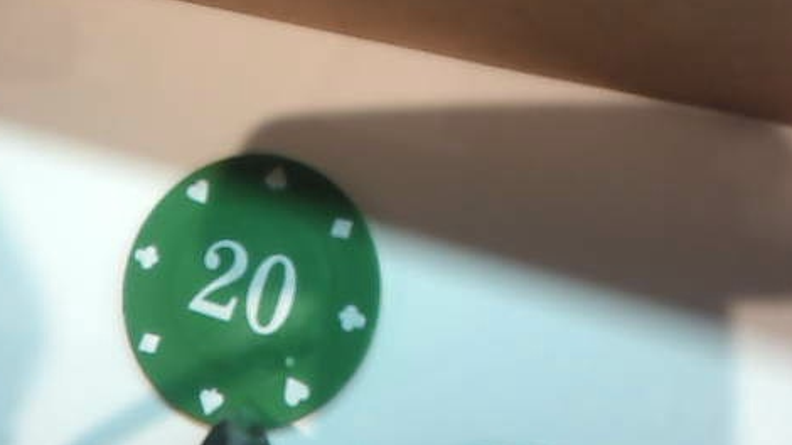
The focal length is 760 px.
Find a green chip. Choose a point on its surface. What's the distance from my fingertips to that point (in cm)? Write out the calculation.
Where the fingertips would meet: pixel (238, 425), depth ~ 9.6 cm
Green chip: pixel (253, 263), depth ~ 11.1 cm
Ahead = object depth - fingertip depth = 11.1 - 9.6 = 1.5 cm
Right of the fingertips ~ 0.1 cm
Down from the fingertips ~ -1.7 cm
Total distance = sqrt(ahead**2 + right**2 + down**2) = sqrt(1.5**2 + 0.1**2 + (-1.7)**2) = 2.3 cm
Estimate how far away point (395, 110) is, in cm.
11.3
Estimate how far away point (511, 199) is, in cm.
10.6
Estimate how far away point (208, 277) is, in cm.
11.2
